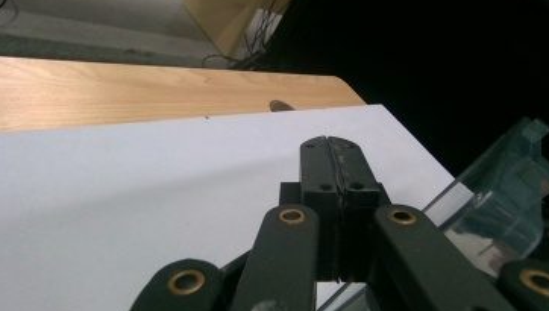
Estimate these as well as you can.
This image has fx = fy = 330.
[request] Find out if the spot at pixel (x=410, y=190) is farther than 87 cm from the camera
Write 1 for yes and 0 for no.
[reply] 0
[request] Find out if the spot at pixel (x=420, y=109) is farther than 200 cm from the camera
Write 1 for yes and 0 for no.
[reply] 0
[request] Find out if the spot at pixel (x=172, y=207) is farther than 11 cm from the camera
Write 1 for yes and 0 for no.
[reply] 1
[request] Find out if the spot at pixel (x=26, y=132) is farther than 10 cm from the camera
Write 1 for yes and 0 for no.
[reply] 1
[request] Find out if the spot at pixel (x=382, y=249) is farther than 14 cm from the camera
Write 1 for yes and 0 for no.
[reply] 0
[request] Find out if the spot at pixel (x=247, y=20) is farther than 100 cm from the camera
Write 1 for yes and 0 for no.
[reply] 1
